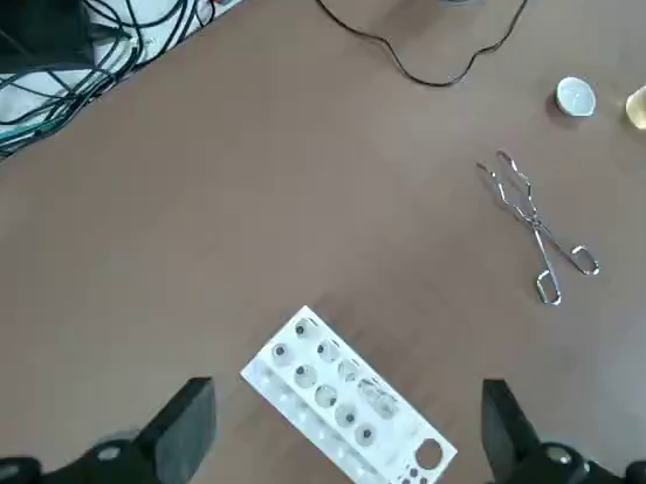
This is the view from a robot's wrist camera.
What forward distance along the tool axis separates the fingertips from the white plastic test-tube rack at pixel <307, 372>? 11.5 in
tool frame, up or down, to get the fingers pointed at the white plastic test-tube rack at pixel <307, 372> down
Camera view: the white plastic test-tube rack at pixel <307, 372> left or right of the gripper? left
